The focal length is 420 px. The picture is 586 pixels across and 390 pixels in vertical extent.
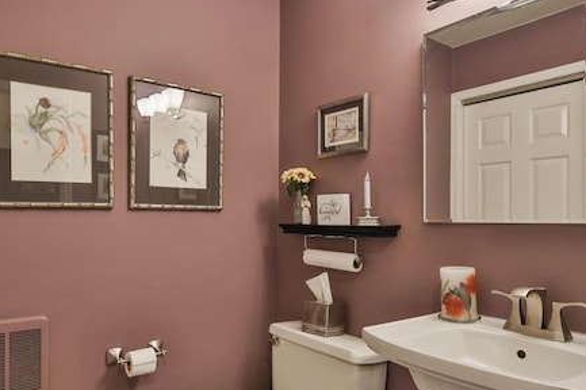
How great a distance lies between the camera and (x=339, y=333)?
5.94 ft

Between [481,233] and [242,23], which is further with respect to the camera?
[242,23]

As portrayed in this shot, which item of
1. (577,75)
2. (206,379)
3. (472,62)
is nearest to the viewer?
(577,75)

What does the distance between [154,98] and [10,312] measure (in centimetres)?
102

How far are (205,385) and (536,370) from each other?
135 centimetres

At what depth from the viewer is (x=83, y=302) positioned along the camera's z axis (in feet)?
5.18

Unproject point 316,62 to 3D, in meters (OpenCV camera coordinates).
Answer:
(0.10, -0.63, 2.09)

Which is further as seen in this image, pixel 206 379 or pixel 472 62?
pixel 206 379

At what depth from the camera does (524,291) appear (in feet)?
4.17

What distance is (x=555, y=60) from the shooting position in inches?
53.3

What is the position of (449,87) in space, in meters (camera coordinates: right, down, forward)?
(0.55, -0.38, 1.60)

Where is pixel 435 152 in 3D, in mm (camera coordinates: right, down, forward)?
(509, -151, 1604)

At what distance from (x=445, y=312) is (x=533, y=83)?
2.51ft

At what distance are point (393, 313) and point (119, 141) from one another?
1307 mm

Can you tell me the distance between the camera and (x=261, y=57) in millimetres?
2223

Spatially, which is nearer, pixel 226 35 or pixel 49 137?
pixel 49 137

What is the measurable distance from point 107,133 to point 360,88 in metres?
1.07

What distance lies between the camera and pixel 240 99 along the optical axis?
212cm

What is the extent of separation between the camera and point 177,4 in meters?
1.92

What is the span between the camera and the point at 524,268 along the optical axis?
4.50ft

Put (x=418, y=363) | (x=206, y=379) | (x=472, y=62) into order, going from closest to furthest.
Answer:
(x=418, y=363), (x=472, y=62), (x=206, y=379)

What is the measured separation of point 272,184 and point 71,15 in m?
1.16

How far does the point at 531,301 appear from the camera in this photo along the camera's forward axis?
128 centimetres
